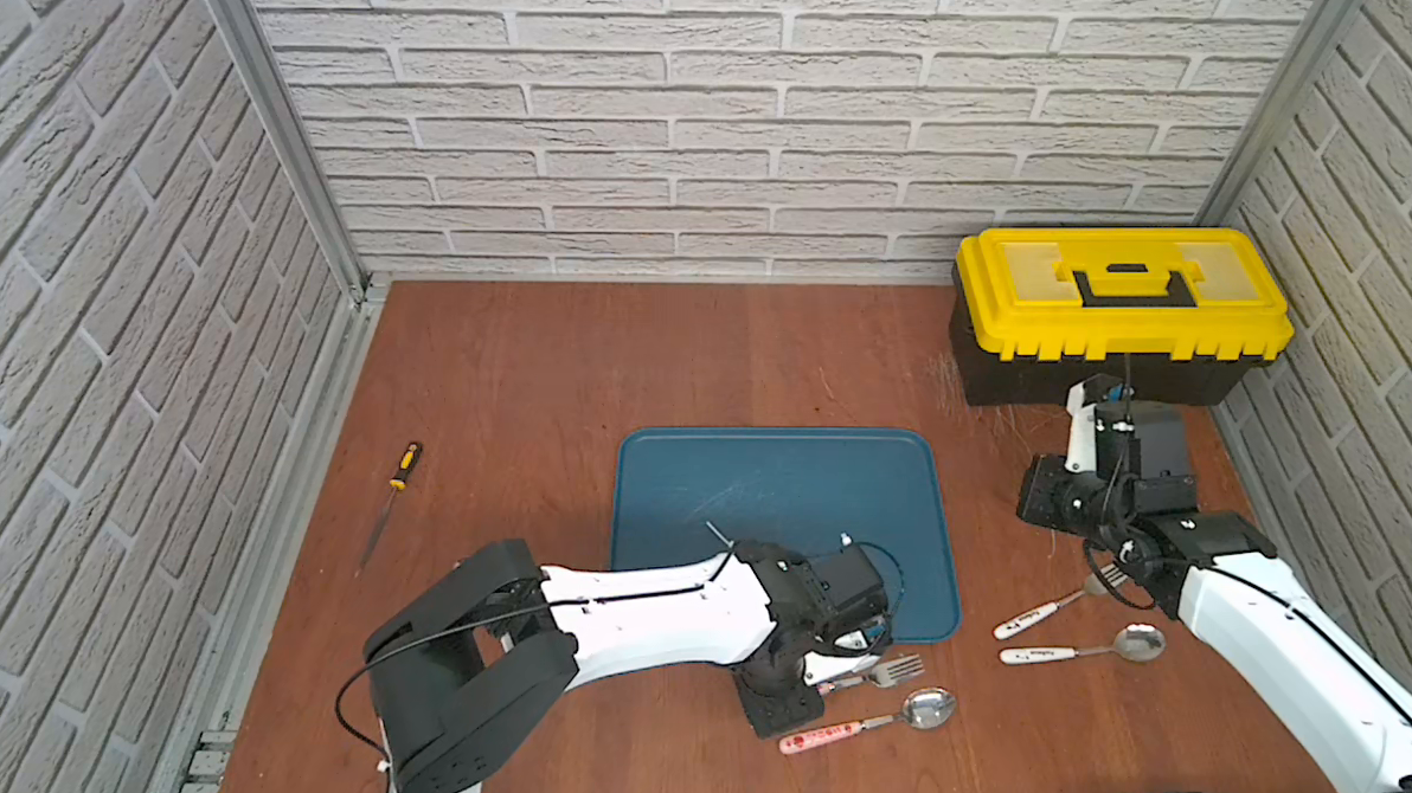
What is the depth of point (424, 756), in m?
0.457
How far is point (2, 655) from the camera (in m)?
0.661
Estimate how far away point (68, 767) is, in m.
0.732
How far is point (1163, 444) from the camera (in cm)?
65.1
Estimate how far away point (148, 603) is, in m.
0.832
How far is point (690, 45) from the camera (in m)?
0.990
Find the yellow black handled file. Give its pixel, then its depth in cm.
(408, 462), 103.1 cm
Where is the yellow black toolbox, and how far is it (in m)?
(1038, 314), 0.972 m
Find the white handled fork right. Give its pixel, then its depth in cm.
(1005, 630), 90.2 cm
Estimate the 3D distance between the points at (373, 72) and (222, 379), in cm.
39.4
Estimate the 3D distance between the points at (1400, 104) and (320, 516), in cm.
122.9
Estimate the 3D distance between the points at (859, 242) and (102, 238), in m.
0.875
